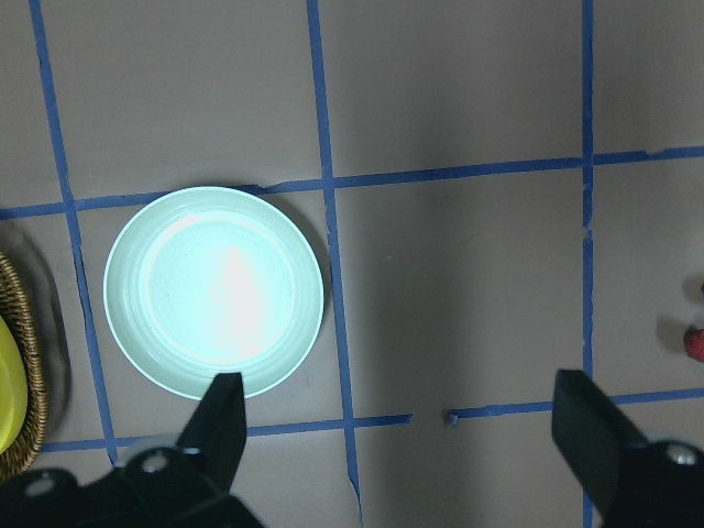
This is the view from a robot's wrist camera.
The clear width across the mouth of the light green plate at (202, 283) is 0.186 metres.
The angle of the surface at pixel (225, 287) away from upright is 90 degrees.
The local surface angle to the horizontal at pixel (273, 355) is 25 degrees.
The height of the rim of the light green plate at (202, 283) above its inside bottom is 0.017 metres.
